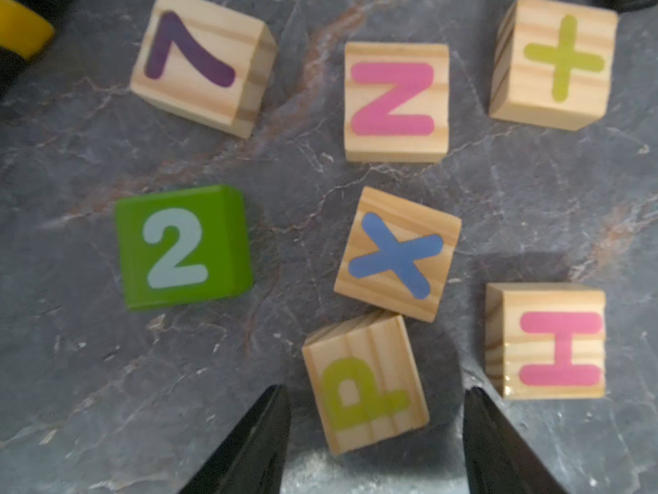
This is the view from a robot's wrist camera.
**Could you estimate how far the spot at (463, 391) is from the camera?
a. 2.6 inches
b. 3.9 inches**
b.

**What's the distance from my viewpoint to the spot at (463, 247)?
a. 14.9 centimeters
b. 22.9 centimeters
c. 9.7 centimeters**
c.

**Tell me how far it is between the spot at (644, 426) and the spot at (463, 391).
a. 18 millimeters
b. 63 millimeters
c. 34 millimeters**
b.

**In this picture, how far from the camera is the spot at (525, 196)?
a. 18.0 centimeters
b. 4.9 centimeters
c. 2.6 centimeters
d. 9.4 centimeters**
d.

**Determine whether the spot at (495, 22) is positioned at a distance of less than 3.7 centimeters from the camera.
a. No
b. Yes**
a.

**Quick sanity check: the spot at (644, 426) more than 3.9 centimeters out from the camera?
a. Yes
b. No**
a.

